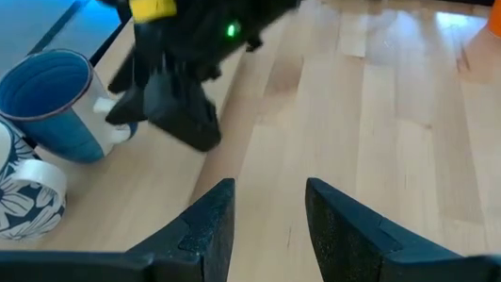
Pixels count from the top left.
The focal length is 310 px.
<question>Swiping the blue mug near (51, 98) toward the gripper: left or right, from the camera's view?</question>
<answer>Right.</answer>
<question>In an image editor, if I drag the blue mug near (51, 98) horizontally until it overlaps the gripper, which direction, left or right, do I drag?</question>
<answer>Right.</answer>
<question>Scanning the image from right to left, would you reach the white flowered mug near (0, 188) after or before the gripper?</question>
<answer>After.</answer>
<question>Which half of the picture would contain the white flowered mug near (0, 188), right or left, after a flip that keeps the top and bottom edges where they are?</question>
<answer>Right.</answer>
